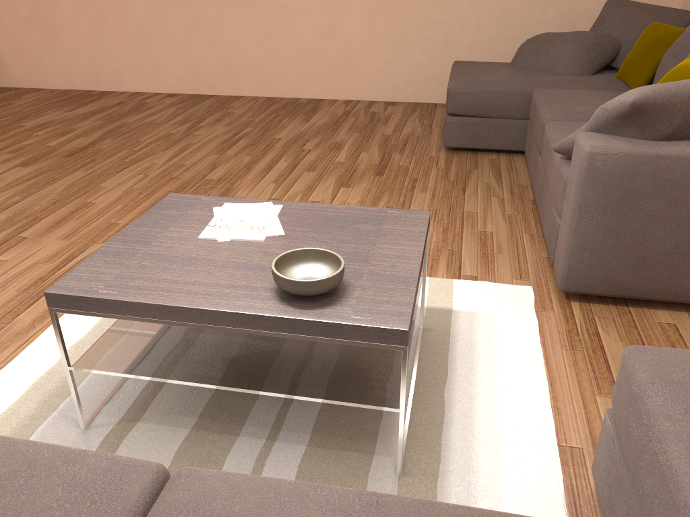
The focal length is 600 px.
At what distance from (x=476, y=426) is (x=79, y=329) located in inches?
68.3

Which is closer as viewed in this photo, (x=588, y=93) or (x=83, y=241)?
(x=83, y=241)

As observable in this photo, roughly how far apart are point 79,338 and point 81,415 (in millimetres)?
606

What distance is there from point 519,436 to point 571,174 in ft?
4.11

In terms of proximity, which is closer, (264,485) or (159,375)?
(264,485)

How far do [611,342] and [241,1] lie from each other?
553cm

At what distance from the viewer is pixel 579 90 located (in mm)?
4387

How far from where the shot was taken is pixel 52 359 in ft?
7.95

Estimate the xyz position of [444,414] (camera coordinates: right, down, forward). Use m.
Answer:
(0.35, 0.55, 2.13)

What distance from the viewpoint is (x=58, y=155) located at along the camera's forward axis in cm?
492

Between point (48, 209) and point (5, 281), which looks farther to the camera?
point (48, 209)

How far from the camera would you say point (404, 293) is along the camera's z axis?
179cm

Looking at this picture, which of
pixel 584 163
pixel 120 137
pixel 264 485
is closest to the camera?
pixel 264 485

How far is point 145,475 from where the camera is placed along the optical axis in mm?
1186

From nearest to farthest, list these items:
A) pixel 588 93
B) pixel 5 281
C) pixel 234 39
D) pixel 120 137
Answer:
pixel 5 281 < pixel 588 93 < pixel 120 137 < pixel 234 39

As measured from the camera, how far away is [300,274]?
6.14 feet

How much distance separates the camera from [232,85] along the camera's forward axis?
6.92 metres

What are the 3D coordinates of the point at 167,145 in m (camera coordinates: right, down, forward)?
(-1.54, -0.98, 5.18)

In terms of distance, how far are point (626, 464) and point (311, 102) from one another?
18.6 feet

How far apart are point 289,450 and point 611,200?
5.50 feet

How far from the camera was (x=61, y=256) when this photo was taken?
3277 mm

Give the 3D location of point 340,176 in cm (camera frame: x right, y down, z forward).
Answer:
(-3, -61, 443)

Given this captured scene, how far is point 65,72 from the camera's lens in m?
7.25
